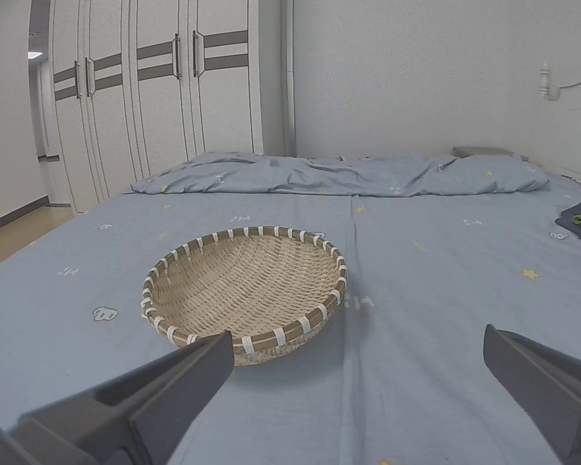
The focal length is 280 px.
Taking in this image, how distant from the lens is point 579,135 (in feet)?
2.425

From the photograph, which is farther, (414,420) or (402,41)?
(402,41)

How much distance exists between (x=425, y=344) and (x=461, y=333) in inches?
2.22

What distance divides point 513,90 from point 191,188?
6.520 ft

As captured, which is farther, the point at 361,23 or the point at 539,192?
the point at 361,23

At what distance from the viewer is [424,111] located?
1.581 m

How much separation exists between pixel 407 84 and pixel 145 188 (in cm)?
162.5

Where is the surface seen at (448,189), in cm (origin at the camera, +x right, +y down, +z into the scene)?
(50.9, -13.4, 78.7)

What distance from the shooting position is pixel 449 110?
153.9 centimetres

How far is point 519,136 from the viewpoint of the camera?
1310 millimetres

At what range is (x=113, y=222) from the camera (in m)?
0.791

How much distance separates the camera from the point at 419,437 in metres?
0.210

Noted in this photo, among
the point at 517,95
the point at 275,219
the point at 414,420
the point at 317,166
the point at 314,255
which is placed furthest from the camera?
the point at 517,95

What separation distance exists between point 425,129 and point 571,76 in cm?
98.7

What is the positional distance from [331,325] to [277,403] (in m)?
0.126

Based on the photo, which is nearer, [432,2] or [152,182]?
[152,182]

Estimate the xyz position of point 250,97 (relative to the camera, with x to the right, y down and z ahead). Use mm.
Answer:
(-226, -665, 1309)

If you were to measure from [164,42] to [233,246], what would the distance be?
54.76 inches

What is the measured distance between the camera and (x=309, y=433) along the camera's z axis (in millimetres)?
235

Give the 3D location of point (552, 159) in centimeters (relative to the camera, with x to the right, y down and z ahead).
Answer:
(130.7, -34.6, 95.2)

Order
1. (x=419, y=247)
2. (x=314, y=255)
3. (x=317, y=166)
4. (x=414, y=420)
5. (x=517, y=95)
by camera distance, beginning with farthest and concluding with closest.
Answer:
(x=517, y=95) → (x=317, y=166) → (x=419, y=247) → (x=314, y=255) → (x=414, y=420)

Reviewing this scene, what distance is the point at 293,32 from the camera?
1540 millimetres

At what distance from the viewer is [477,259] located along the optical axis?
1.475 ft
